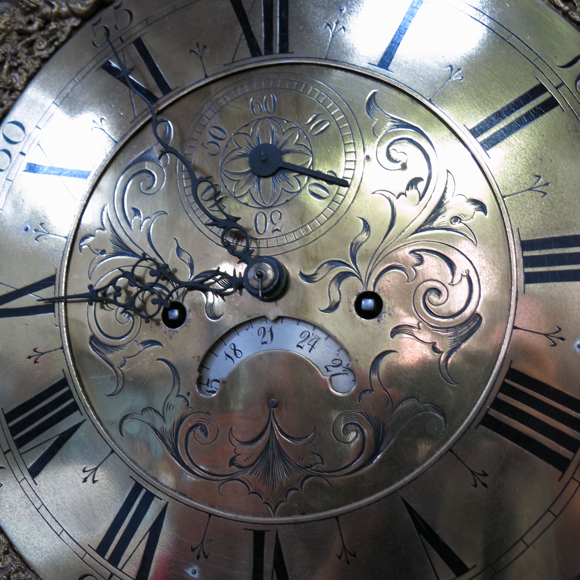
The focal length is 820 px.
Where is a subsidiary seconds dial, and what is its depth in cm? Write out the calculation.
Location: (291, 140)
Edge pixels: (209, 100), (341, 214)
Size in pixels = sqrt((341 - 209)^2 + (214 - 100)^2) = 174 px
Physical size: about 7.2 cm
Distance from the camera = focal length * physical size / size in pixels = 820 * 7.2 / 174 = 33.9 cm
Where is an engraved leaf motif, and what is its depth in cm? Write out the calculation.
Location: (274, 463)
Edge pixels: (231, 466), (318, 453)
Size in pixels = sqrt((318 - 231)^2 + (466 - 453)^2) = 88 px
Physical size: about 3.5 cm
Distance from the camera = focal length * physical size / size in pixels = 820 * 3.5 / 88 = 32.6 cm
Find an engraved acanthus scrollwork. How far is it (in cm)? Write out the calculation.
Location: (418, 244)
Edge pixels: (374, 91), (450, 383)
Size in pixels = sqrt((450 - 374)^2 + (383 - 91)^2) = 302 px
Physical size: about 11.8 cm
Distance from the camera = focal length * physical size / size in pixels = 820 * 11.8 / 302 = 32.0 cm
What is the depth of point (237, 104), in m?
0.345
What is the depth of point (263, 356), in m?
0.332
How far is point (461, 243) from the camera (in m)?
0.315
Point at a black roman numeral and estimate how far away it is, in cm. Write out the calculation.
Location: (518, 120)
Edge pixels: (477, 140), (550, 94)
Size in pixels = sqrt((550 - 477)^2 + (140 - 94)^2) = 86 px
Physical size: about 3.3 cm
Distance from the camera = focal length * physical size / size in pixels = 820 * 3.3 / 86 = 31.5 cm
